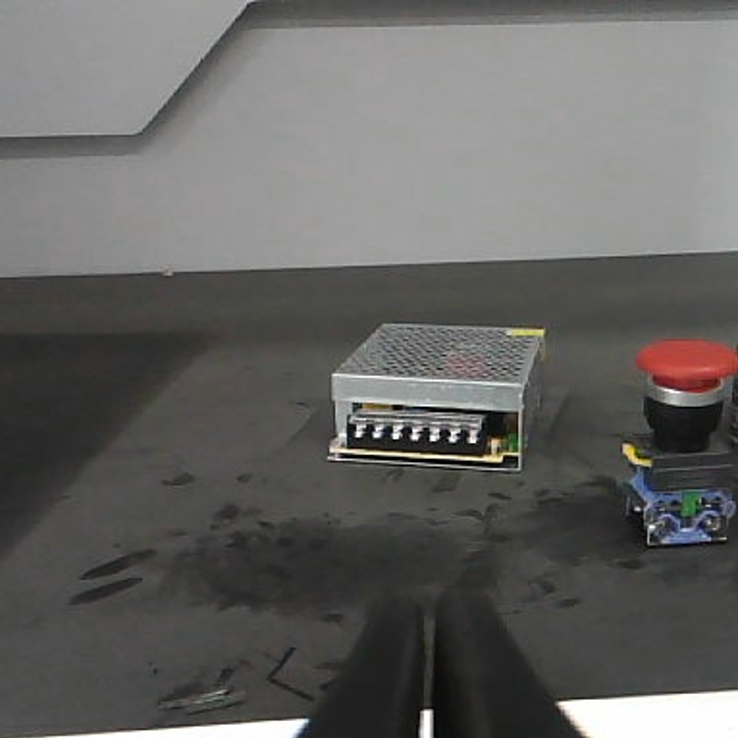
Question: Which direction and how far sideways to align the fingertips with the dark stain near column 118, row 586? Give it in metres.
Answer: Just about 0.115 metres to the left.

Question: How far forward must the end effector still travel before its fingertips come level with the red cap? Give it in metres.
Answer: Close to 0.241 metres.

Question: The red cap, left or right of the fingertips, and how much? Give it in metres.
Answer: Just about 0.098 metres to the right.

Question: What depth does the camera see the dark stain near column 118, row 586 at? Give it in metres.
Answer: Estimated at 0.363 metres.

